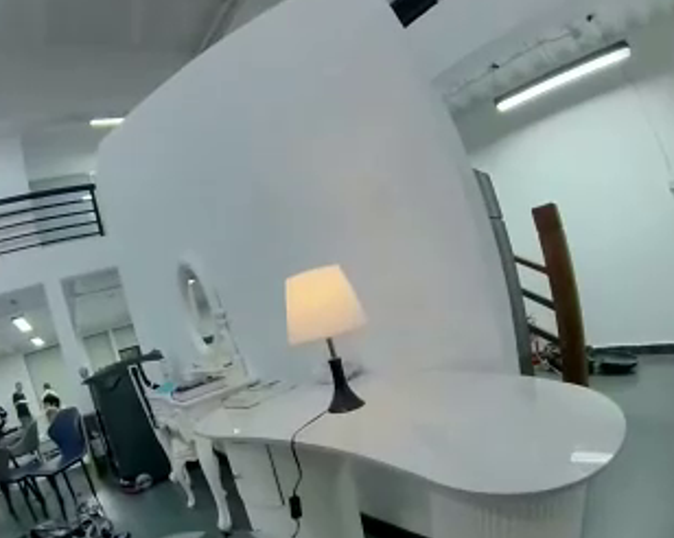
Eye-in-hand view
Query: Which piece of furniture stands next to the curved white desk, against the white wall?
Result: A white dressing table with an oval mirror stands next to the curved white desk.
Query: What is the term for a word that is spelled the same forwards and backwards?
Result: A palindrome
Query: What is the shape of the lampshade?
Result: The lampshade is tapered, being narrower at the top than at the bottom.
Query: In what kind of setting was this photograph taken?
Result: The photograph was taken indoors, in a large room with white walls and a grey floor.
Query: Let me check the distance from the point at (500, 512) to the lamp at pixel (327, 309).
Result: Somewhere around 1.8 feet.
